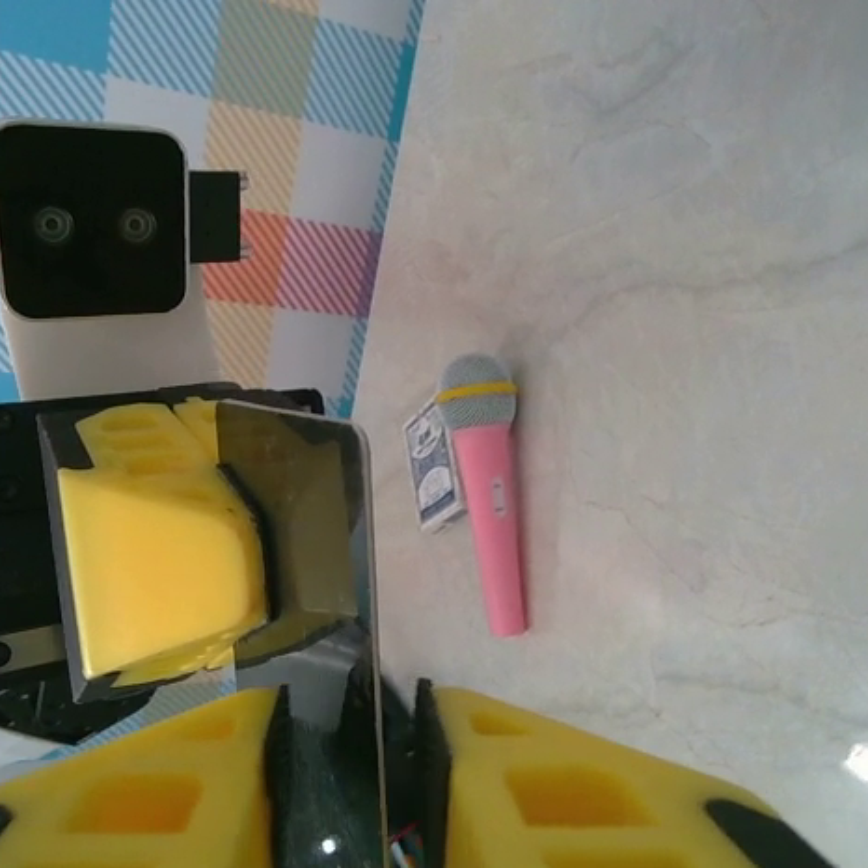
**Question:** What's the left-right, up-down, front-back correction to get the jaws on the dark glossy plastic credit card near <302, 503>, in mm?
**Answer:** 6 mm left, 24 mm up and 15 mm forward

